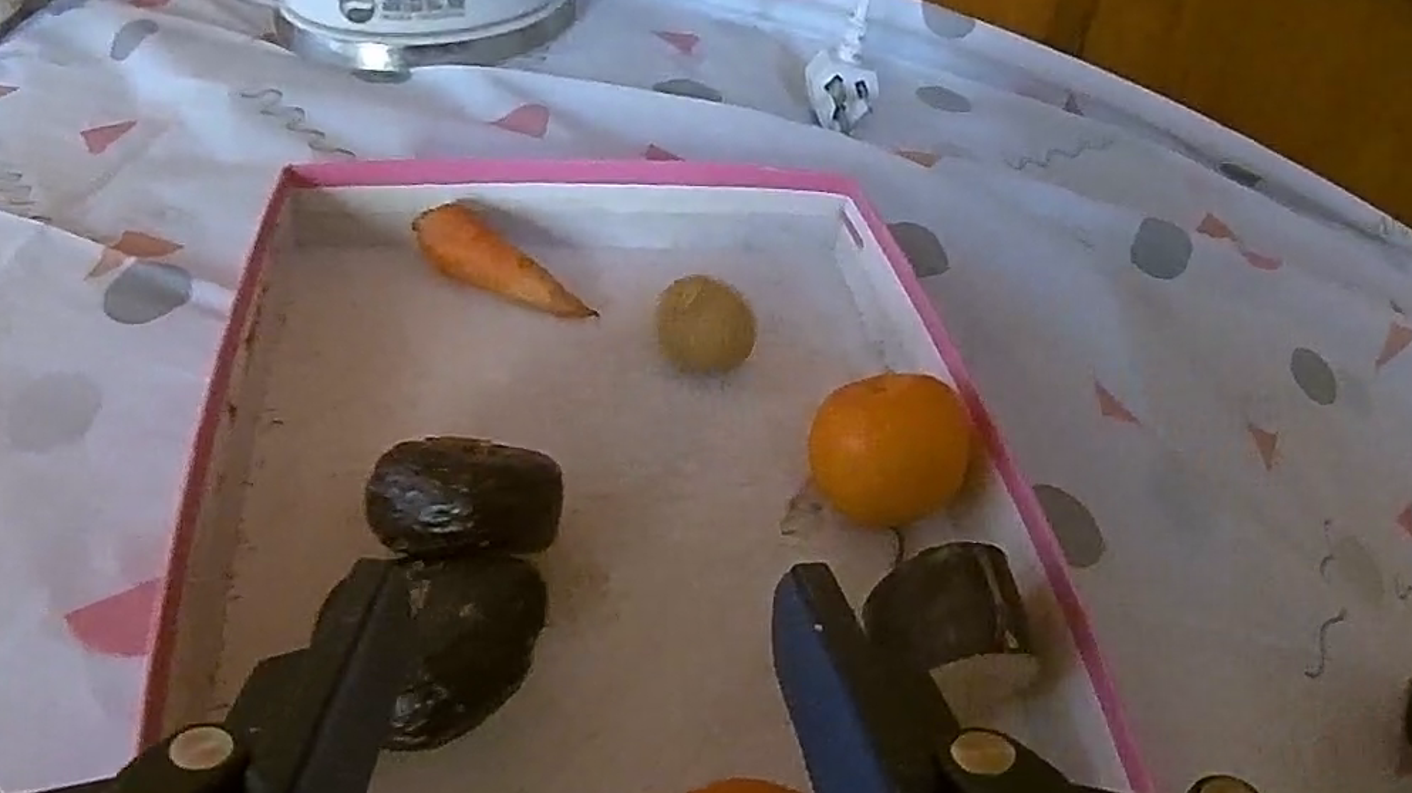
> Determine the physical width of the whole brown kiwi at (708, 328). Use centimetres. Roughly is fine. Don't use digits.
Three centimetres
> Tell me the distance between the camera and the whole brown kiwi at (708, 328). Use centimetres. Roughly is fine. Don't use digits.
Twenty-four centimetres
